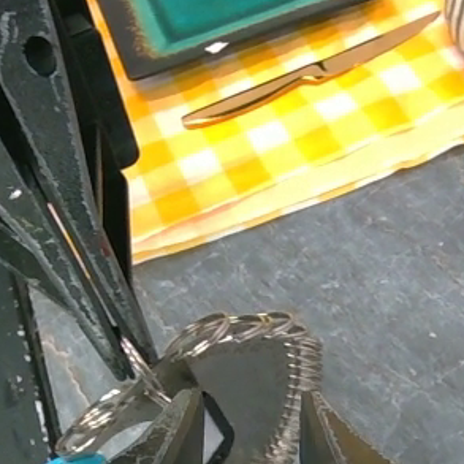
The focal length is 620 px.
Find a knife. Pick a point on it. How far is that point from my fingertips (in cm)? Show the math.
Where the fingertips would meet: pixel (252, 406), depth ≈ 14.9 cm
Knife: pixel (334, 65), depth ≈ 45.6 cm
Ahead = object depth − fingertip depth = 45.6 − 14.9 = 30.7 cm
Right of the fingertips ≈ 5.7 cm
Down from the fingertips ≈ -20.8 cm
Total distance = √(ahead² + right² + down²) = √(30.7² + 5.7² + (-20.8)²) = 37.5 cm
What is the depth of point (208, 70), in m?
0.47
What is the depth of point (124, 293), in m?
0.16
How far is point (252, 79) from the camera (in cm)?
45.9
